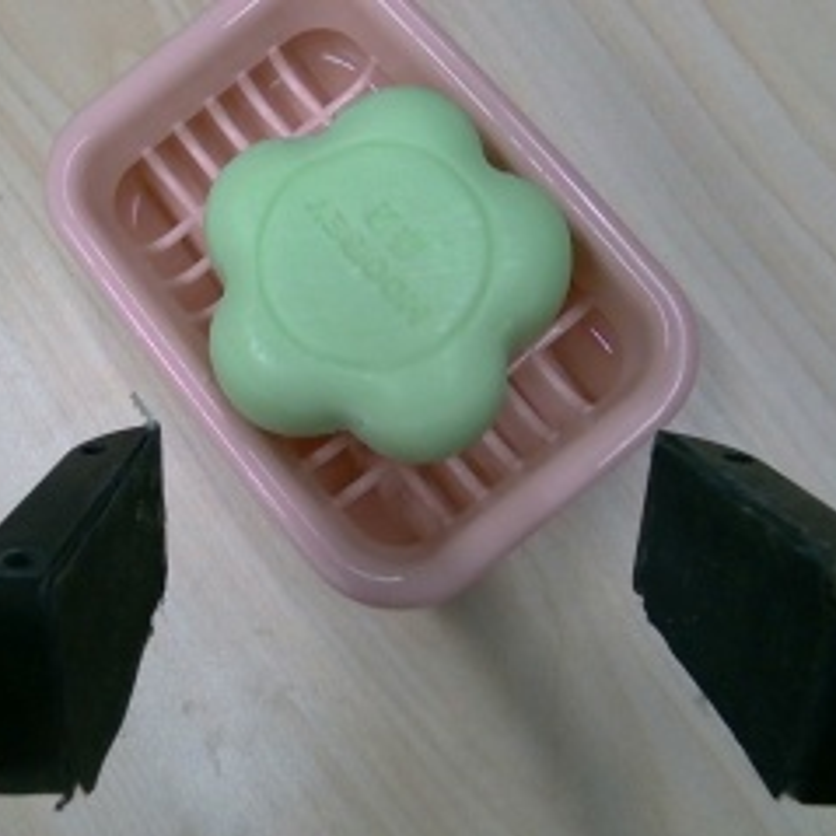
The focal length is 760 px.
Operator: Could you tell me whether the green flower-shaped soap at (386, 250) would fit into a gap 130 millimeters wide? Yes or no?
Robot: Yes.
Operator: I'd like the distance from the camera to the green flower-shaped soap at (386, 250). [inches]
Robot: 4.9 inches.
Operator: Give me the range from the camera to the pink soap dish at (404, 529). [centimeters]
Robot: 14.9 centimeters.
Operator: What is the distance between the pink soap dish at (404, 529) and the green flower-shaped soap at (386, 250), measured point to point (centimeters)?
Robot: 5.5 centimeters.
